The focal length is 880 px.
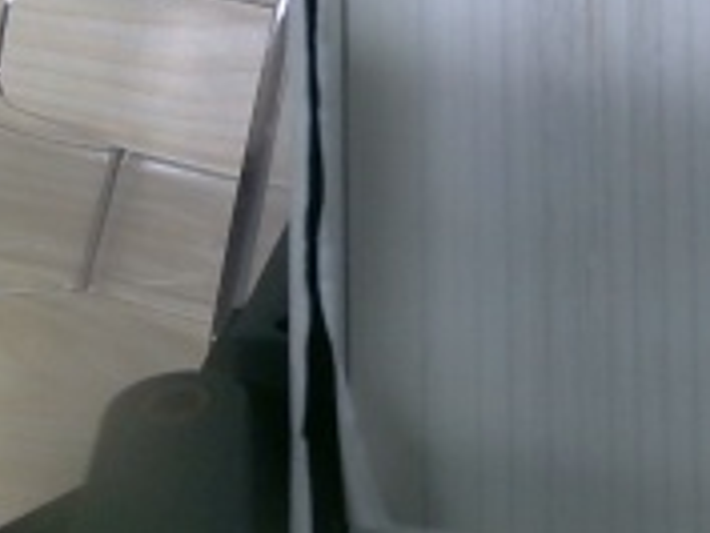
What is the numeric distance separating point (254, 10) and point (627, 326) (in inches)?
9.04

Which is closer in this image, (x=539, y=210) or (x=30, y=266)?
(x=539, y=210)

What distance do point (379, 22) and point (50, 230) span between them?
9.33 inches

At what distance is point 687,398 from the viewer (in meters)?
0.07

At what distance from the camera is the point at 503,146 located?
69 mm

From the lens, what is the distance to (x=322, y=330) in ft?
0.24

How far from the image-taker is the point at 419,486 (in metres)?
0.07

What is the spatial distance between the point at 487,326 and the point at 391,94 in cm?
2.0

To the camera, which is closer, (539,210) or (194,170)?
(539,210)

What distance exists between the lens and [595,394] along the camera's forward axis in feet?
0.22

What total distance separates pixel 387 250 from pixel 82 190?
233 millimetres

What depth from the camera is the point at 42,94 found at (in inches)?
11.30

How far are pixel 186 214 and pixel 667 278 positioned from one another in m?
0.23

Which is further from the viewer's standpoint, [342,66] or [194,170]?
[194,170]

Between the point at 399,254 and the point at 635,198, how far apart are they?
1.9 cm

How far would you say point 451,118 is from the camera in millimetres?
69

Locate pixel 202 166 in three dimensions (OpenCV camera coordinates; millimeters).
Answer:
(-47, -32, 278)

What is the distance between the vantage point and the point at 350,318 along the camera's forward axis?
0.235ft

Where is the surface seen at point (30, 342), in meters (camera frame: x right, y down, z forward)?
(-0.101, 0.023, 0.290)

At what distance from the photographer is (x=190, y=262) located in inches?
11.01

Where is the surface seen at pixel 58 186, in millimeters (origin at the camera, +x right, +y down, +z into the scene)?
(-93, -26, 286)
